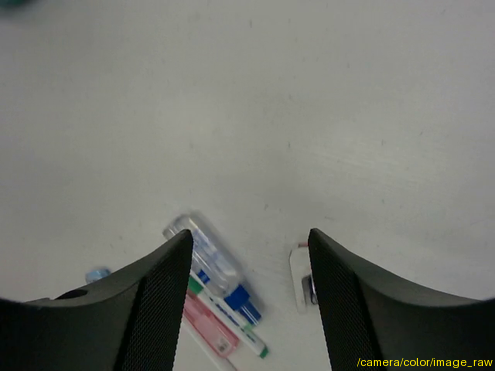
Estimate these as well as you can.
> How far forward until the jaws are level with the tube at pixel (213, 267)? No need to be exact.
6 cm.
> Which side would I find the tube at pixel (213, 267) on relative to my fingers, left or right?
Left.
